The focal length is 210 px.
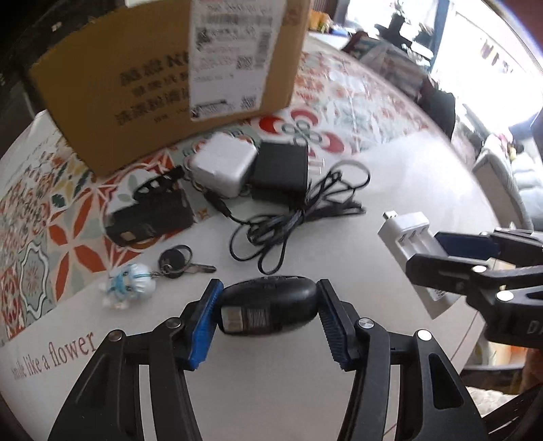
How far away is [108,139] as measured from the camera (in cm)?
12.9

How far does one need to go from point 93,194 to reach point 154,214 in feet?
0.368

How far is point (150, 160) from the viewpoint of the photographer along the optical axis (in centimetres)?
18.1

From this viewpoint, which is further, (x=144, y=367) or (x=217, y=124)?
(x=217, y=124)

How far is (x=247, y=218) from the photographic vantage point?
167 mm

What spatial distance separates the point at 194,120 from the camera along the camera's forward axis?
0.172 meters

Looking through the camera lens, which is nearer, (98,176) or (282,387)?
(282,387)

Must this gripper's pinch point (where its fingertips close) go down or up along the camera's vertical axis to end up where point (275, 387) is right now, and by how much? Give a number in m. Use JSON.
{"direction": "down", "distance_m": 0.080}

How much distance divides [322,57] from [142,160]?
1.377 ft

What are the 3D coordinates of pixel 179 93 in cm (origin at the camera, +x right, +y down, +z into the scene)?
(-7.5, -11.5, 13.5)

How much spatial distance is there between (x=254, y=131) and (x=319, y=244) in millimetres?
136

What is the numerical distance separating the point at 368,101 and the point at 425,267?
11.99 inches

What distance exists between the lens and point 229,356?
128 millimetres

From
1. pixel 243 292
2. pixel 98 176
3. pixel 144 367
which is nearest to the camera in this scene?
pixel 243 292

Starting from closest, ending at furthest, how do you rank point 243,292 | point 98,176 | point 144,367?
point 243,292, point 144,367, point 98,176

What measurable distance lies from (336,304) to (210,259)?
0.324ft

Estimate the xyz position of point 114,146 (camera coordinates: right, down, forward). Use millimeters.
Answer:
(-142, -77, 140)

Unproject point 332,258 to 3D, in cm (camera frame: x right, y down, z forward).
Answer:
(5.1, 2.2, 16.2)

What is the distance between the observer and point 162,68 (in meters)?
0.104

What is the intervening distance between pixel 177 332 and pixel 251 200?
0.408 ft

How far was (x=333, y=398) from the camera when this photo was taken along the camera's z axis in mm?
120

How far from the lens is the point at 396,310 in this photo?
15.0cm

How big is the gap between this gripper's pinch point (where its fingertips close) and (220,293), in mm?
38

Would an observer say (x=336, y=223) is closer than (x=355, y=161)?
Yes

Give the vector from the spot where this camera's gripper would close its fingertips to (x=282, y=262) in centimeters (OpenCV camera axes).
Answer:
(1.0, -1.1, 2.7)

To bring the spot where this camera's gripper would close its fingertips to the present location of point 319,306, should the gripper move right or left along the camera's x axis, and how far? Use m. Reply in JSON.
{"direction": "right", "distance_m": 0.027}

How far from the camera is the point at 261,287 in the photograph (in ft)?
0.312
